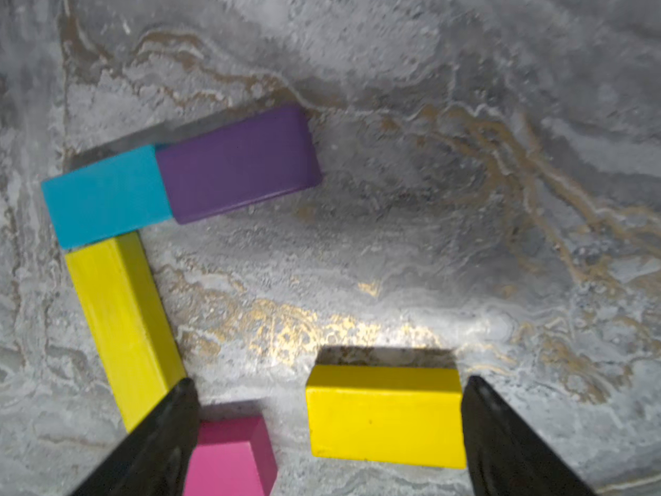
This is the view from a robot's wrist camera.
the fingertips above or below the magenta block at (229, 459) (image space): Above
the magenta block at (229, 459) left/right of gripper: Left
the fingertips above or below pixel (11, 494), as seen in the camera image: Above
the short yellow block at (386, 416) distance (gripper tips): 0.06 meters
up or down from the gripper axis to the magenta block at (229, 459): Down
